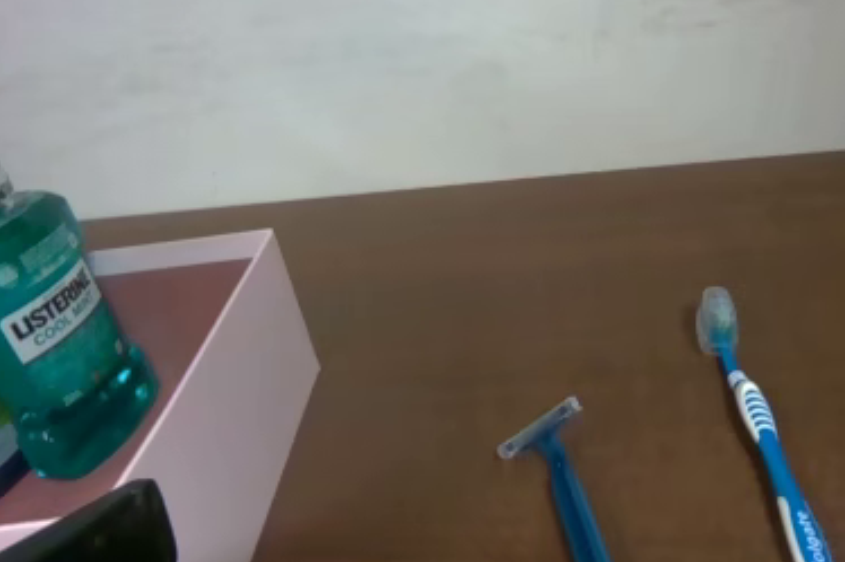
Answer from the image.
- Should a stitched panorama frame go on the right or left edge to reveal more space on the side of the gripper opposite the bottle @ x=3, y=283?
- Right
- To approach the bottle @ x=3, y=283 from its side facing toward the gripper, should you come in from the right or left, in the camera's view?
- Right
